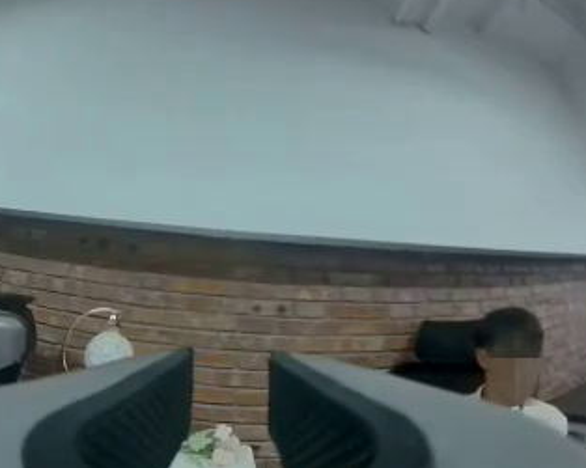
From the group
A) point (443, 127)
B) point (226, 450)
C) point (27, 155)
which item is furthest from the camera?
point (443, 127)

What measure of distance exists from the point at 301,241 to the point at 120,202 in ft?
2.01

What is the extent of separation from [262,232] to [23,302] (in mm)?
717

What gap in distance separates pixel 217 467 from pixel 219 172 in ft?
2.90

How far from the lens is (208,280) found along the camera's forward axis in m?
0.93

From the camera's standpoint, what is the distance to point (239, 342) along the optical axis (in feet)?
2.94

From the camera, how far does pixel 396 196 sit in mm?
1048

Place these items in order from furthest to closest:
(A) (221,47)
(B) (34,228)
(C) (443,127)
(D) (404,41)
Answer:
(D) (404,41)
(C) (443,127)
(A) (221,47)
(B) (34,228)

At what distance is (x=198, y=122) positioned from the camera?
93.3 cm

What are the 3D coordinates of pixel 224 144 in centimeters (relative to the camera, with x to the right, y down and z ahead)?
(-23.2, -31.5, 93.3)

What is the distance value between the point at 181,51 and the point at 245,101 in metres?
0.40

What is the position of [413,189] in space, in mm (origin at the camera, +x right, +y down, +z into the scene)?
(470, -167, 1081)

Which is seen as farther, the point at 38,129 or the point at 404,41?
the point at 404,41

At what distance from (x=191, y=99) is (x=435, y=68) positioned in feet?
4.34

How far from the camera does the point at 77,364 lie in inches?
28.72

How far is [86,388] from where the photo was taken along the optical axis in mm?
63

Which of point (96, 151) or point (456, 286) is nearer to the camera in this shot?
point (96, 151)

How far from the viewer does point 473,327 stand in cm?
97.3

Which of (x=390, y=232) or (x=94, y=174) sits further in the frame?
(x=390, y=232)

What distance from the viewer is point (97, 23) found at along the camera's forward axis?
955mm

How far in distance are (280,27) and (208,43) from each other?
0.39 metres

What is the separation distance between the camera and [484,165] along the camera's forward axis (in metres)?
1.24

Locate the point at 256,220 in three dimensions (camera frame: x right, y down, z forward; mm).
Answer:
(-113, -41, 885)
